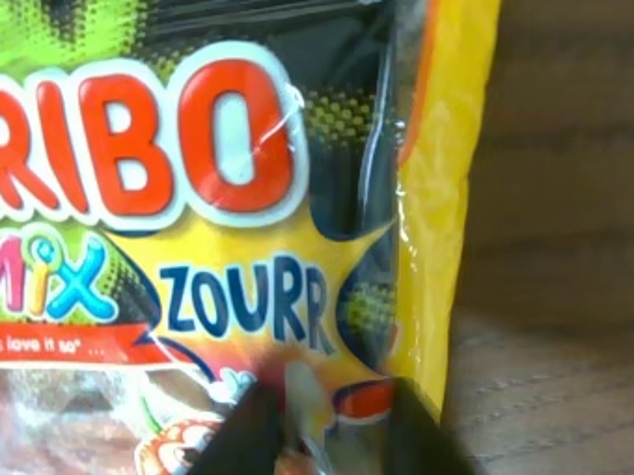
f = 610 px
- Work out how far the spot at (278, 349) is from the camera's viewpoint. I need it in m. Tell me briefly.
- Close to 0.082 metres.
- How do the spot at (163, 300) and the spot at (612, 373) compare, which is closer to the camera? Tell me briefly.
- The spot at (163, 300) is in front.
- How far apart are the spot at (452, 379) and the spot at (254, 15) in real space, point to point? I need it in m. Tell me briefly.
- I'd say 0.076 metres.
